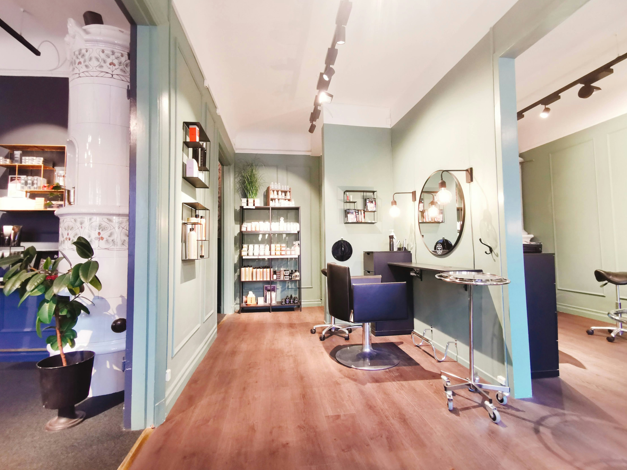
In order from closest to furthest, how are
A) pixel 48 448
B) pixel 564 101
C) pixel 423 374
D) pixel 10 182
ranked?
pixel 48 448 → pixel 423 374 → pixel 10 182 → pixel 564 101

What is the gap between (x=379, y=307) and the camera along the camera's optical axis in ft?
9.37

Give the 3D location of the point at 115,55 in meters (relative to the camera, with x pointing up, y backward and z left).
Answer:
(1.39, -2.25, 1.53)

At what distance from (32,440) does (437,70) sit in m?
4.78

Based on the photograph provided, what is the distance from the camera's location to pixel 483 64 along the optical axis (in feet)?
8.55

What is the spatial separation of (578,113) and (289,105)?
4552mm

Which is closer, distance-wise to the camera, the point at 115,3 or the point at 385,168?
the point at 115,3

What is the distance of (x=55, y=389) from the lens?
187cm

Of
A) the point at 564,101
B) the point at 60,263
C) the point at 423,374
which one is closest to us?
the point at 60,263

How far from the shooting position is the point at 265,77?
391 centimetres

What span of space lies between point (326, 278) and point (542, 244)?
169 inches

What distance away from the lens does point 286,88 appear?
419 cm

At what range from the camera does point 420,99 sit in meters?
3.82

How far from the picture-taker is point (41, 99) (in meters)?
3.36

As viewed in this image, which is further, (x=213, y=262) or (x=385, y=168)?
(x=385, y=168)

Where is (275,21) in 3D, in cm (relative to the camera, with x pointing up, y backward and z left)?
(215, -291, 38)

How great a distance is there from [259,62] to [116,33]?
1.70m

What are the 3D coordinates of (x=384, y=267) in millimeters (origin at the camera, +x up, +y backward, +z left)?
(-425, -3854, -937)

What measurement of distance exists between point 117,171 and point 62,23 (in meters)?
2.05

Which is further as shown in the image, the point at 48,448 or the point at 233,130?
the point at 233,130

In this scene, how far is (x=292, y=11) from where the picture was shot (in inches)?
110

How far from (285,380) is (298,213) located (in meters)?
3.29

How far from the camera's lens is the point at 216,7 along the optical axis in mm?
2723
